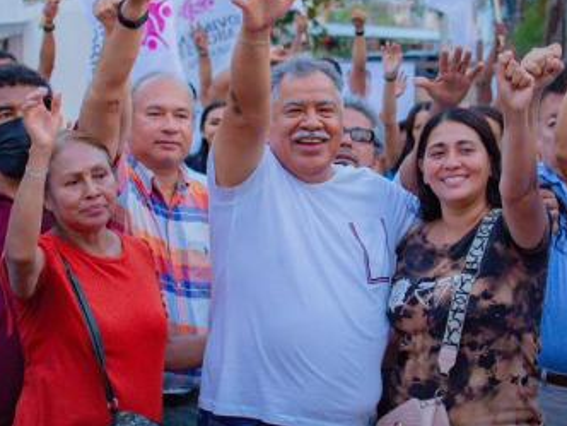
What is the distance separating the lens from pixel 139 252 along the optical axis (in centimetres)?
528

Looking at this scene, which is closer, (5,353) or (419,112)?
(5,353)

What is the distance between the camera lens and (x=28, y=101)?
5.35m

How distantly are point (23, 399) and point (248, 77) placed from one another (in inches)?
48.4

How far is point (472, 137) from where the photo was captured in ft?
17.4

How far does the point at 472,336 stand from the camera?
5057 millimetres

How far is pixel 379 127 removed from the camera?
8484mm

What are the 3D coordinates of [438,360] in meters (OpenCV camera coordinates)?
(0.48, 0.45, 5.04)

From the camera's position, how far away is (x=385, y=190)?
5321 mm

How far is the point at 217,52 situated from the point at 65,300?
6625 mm

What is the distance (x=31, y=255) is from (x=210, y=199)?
0.63 metres

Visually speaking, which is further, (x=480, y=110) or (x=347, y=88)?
(x=347, y=88)

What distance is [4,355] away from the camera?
17.7 feet

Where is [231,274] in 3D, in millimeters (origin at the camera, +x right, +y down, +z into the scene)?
(-163, 192, 5117)

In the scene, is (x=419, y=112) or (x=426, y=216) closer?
(x=426, y=216)

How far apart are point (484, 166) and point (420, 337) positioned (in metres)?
0.61

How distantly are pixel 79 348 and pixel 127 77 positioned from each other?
0.91 meters

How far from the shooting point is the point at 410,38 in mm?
49411

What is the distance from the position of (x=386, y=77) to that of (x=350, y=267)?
405 cm

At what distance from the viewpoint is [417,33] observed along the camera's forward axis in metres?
51.8

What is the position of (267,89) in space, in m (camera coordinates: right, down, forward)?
(-0.05, -0.37, 4.86)

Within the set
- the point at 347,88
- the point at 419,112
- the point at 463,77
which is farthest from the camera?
the point at 347,88

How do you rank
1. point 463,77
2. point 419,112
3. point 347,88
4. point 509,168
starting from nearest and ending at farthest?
point 509,168
point 463,77
point 419,112
point 347,88
